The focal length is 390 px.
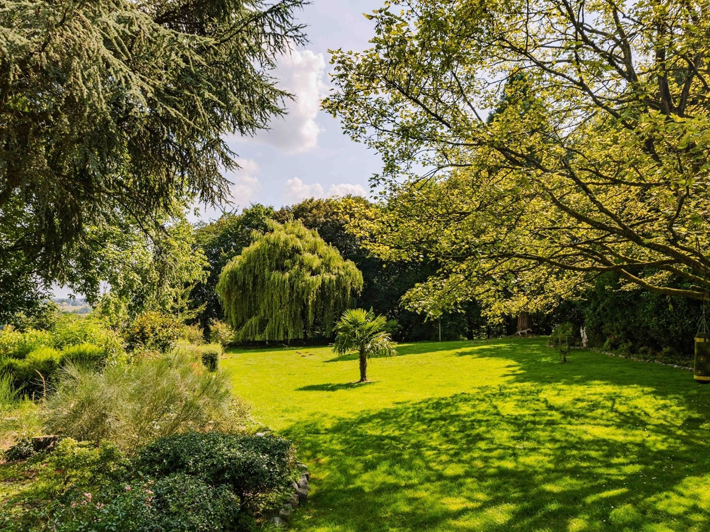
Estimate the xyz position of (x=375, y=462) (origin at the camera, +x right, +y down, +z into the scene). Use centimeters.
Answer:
(31, 282, 556)

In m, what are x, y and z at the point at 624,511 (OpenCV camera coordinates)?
(2.78, 2.53, 3.89)

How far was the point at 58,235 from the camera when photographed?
624cm

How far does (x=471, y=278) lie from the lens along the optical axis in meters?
7.06

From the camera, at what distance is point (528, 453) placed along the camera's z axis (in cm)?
561

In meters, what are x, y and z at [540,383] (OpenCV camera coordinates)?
(4.96, 3.15, 10.24)

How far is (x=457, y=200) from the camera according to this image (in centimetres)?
731

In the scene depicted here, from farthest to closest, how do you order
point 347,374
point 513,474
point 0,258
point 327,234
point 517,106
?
point 327,234 → point 347,374 → point 0,258 → point 517,106 → point 513,474

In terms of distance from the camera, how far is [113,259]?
8.83 metres

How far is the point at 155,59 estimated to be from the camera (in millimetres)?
5471

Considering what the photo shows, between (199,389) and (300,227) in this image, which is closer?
(199,389)

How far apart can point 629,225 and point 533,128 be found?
2811 millimetres

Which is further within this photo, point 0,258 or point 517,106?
point 0,258

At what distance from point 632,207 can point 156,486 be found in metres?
8.89

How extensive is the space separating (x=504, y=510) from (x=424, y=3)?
6479 mm

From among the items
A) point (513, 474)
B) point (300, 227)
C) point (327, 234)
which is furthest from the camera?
point (327, 234)

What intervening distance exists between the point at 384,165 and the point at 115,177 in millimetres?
4720

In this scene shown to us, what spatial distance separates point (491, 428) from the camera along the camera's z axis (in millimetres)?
6847

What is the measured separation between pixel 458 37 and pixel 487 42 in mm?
634

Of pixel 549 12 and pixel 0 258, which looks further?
pixel 0 258

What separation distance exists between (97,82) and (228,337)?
15.3 metres

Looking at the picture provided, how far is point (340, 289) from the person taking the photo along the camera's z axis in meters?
22.6

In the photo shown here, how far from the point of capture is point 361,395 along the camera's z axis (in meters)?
9.81
